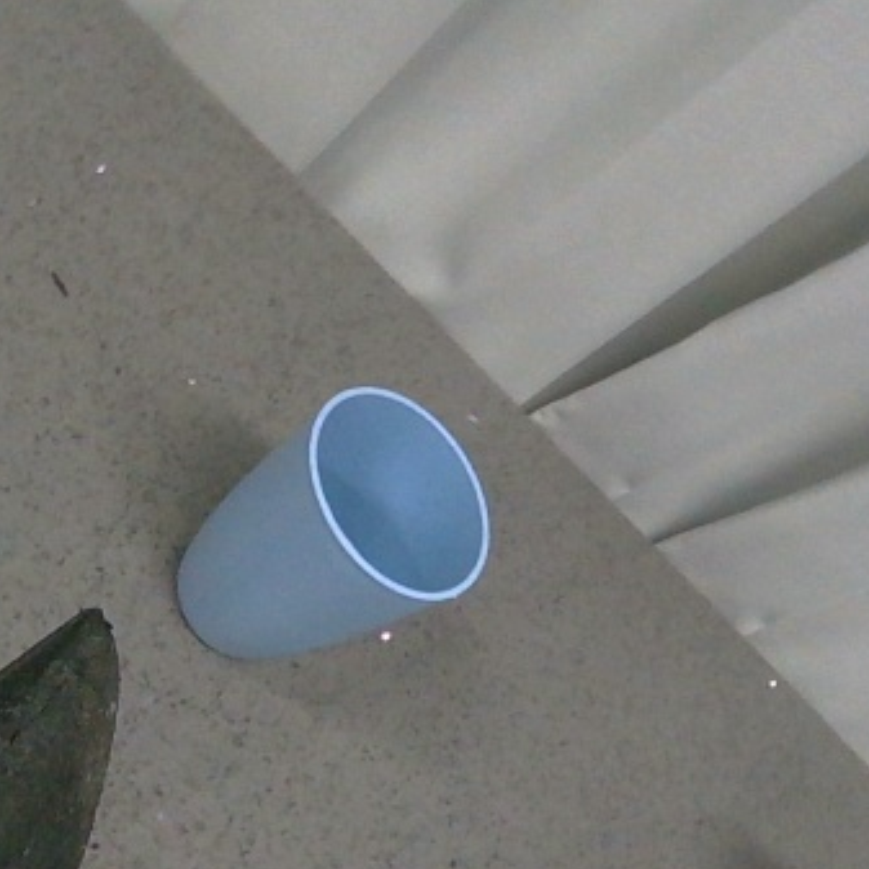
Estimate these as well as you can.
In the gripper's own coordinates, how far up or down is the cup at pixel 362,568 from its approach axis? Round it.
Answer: down 12 centimeters
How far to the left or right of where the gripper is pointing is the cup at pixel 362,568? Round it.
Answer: left 3 centimeters
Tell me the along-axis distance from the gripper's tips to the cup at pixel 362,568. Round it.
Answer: approx. 18 centimeters
